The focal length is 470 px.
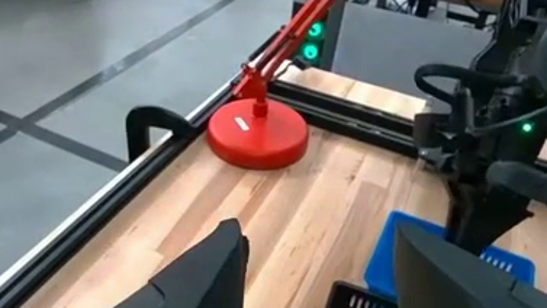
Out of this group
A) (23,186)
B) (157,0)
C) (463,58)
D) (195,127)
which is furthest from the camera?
(157,0)

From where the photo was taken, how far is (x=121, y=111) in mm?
2347

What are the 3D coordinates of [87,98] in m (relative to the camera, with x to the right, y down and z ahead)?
(-0.946, -0.283, 2.410)

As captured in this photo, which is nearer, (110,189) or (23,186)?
(110,189)

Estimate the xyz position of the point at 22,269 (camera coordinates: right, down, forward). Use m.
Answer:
(-0.251, 0.115, 0.467)

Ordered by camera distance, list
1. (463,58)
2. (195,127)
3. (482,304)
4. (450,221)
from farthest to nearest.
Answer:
(463,58), (195,127), (450,221), (482,304)

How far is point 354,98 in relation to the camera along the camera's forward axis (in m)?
0.821

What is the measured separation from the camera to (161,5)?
11.579 ft

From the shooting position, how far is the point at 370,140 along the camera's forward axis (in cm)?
72.2

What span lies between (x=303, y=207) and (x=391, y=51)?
1.178 m

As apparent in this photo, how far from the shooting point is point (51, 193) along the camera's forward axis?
1.822 metres

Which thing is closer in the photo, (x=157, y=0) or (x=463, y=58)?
(x=463, y=58)

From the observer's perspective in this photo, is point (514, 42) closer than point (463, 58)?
Yes

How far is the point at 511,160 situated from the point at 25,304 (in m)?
0.455

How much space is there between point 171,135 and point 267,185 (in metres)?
0.156

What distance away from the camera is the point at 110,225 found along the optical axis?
0.541m

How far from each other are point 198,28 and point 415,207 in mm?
2875

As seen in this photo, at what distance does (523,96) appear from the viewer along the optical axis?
0.364 m

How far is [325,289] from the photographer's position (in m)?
0.498

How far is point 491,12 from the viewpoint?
153.7 centimetres

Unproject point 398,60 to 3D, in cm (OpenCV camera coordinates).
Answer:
(43.4, -32.4, 163.2)

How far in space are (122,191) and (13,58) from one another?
253.7 centimetres

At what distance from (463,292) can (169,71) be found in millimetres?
2762
